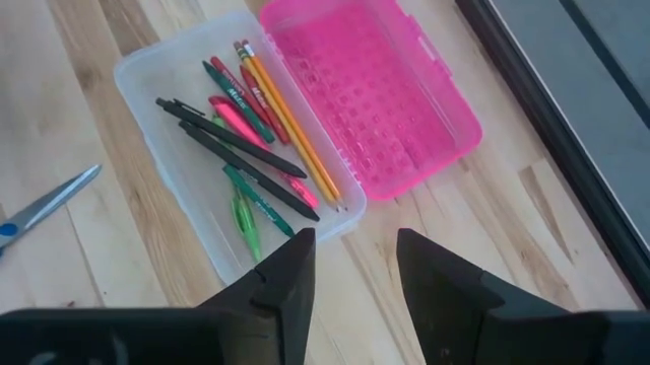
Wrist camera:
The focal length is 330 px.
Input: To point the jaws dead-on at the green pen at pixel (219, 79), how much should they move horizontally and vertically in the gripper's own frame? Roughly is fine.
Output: 110 millimetres to the left, 40 millimetres up
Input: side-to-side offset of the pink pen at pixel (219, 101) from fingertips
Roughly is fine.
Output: 108 millimetres to the left
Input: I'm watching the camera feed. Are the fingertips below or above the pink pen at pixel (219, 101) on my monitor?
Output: below
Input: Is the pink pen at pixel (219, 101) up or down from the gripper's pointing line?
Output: up
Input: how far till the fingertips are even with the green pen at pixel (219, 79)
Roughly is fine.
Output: 225 millimetres
